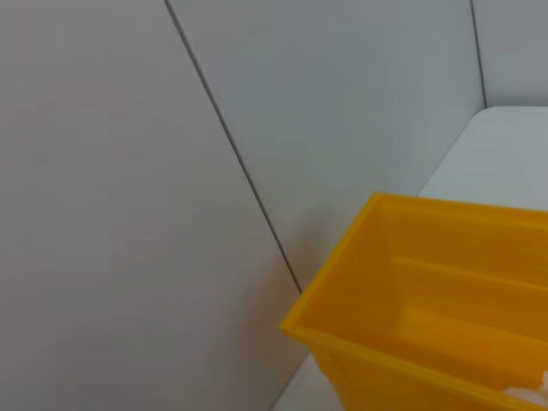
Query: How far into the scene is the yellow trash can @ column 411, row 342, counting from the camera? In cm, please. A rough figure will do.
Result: 43 centimeters
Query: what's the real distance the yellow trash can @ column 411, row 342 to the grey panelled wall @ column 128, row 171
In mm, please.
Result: 272 millimeters
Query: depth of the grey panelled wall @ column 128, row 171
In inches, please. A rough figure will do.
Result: 12 inches
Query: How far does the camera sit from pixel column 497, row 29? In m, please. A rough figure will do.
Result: 0.62 meters
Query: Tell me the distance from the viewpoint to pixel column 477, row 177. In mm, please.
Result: 573 millimeters
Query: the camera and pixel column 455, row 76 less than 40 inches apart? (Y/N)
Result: Y
